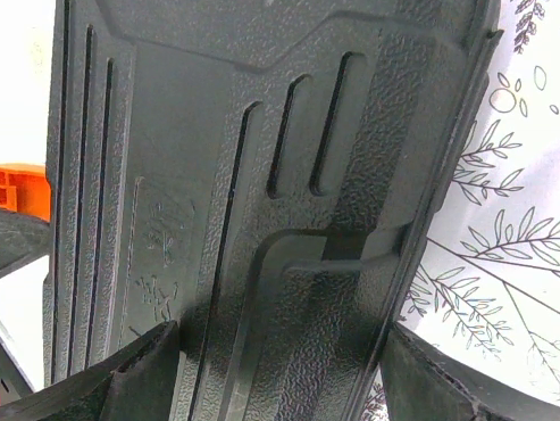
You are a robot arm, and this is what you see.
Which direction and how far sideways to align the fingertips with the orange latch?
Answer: left: 4.5 inches
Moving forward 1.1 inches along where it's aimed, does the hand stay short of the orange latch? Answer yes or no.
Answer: yes
